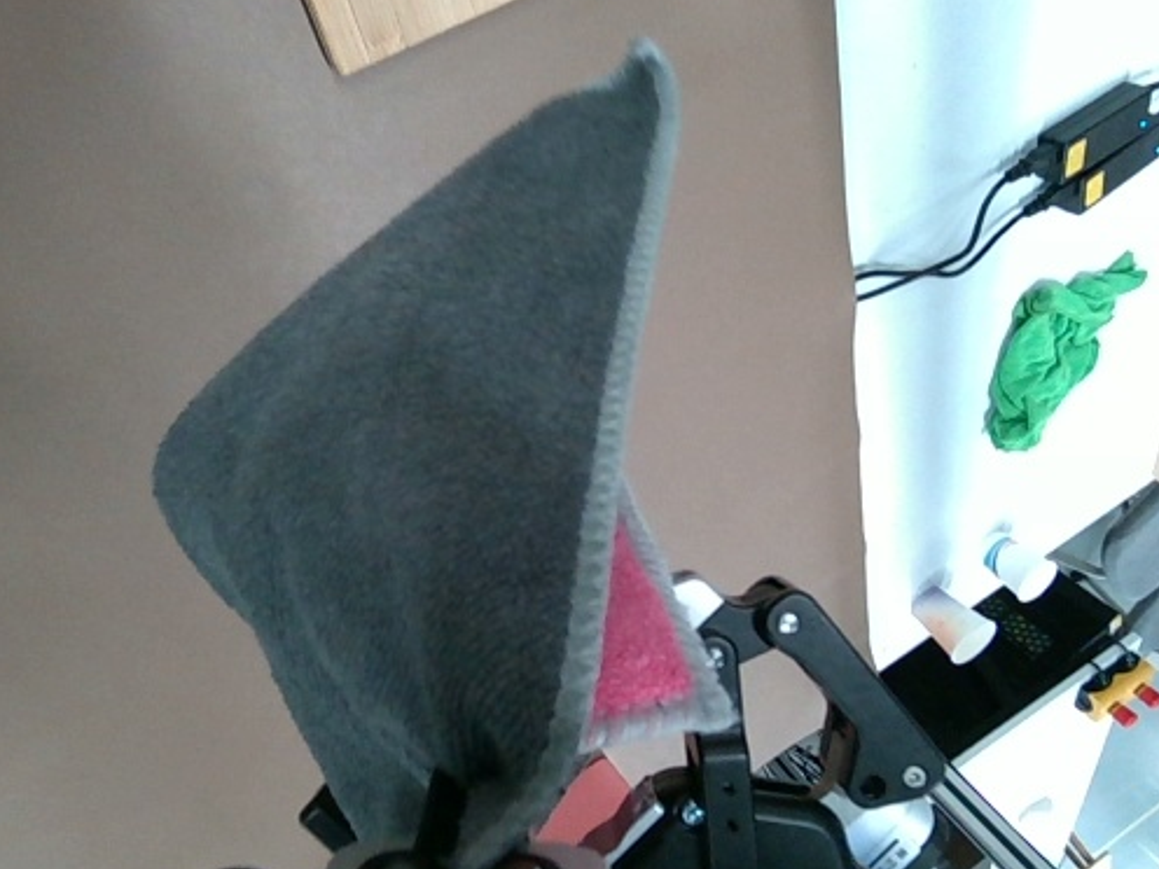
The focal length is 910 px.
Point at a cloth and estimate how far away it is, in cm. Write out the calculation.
Location: (1050, 351)
Edge pixels: (993, 442), (1090, 274)
Span in the image = sqrt((1090 - 993)^2 + (442 - 274)^2) = 194 px
Physical span ≈ 22.0 cm
Distance from the camera = focal length * physical span / span in the image = 910 * 22.0 / 194 = 103.2 cm
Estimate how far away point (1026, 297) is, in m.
0.990
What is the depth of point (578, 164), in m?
0.144
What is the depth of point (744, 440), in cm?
89.0
